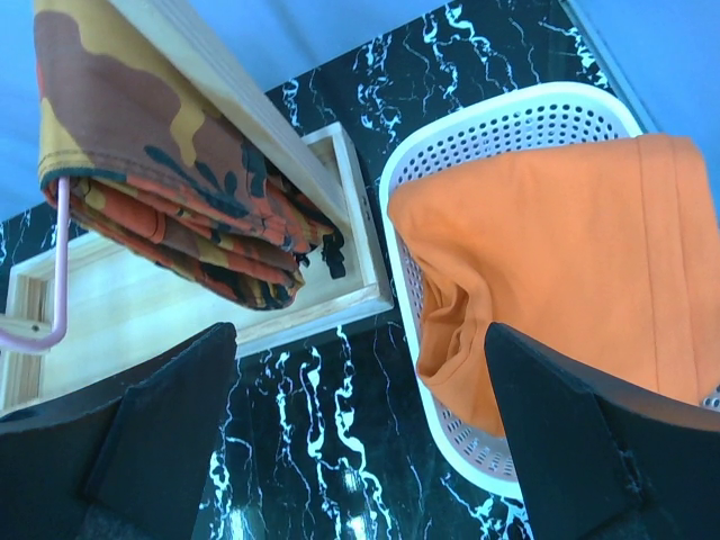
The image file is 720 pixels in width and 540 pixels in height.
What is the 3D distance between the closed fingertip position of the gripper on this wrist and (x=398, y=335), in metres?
0.345

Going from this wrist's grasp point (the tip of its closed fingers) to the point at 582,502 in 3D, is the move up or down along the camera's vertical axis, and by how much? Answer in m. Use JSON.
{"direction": "down", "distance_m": 0.024}

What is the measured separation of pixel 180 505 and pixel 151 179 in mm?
174

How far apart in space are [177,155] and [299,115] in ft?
1.367

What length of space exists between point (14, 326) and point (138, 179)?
571 mm

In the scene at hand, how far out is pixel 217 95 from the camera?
293mm

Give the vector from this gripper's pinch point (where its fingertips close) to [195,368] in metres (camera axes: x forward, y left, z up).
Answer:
(-0.035, 0.042, -0.005)

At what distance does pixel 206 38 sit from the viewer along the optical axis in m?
0.280

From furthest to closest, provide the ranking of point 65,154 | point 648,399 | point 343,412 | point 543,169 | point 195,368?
point 343,412, point 543,169, point 65,154, point 195,368, point 648,399

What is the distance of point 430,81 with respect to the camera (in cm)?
58.1

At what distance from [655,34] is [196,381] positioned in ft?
1.786

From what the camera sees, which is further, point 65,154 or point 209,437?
point 65,154

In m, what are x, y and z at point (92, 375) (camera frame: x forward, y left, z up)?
(0.615, 0.383, -0.141)

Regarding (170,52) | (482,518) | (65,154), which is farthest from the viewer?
(482,518)

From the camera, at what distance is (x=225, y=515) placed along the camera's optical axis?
19.43 inches

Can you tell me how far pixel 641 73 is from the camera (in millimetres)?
478

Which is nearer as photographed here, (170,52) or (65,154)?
(65,154)

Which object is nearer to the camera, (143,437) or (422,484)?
(143,437)

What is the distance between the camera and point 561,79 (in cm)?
51.8

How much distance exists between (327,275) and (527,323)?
239 mm

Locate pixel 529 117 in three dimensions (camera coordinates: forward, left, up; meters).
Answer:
(0.447, -0.168, 0.161)

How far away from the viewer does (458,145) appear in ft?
1.547

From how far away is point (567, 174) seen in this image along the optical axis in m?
0.365

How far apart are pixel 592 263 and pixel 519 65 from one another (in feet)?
1.016

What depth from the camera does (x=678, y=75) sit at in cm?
42.7

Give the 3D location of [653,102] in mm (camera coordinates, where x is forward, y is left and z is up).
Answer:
(470, -312, 186)

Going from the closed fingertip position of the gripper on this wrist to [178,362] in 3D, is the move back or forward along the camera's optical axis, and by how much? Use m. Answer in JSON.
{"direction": "back", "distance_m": 0.045}
